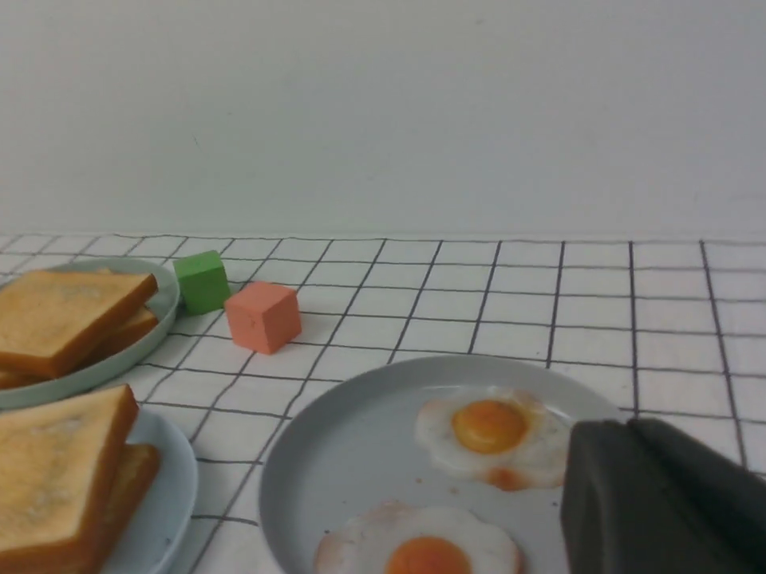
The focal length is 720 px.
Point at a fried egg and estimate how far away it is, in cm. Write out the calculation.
Position in the image: (406, 539)
Endpoints: (323, 537), (509, 537)
Size in the image = 509 - 323 = 186 px
Actual size ≈ 8.4 cm
Distance = focal length * actual size / size in the image = 720 * 8.4 / 186 = 32.5 cm
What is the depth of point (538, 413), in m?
0.388
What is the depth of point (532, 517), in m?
0.336
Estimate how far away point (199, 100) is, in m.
0.612
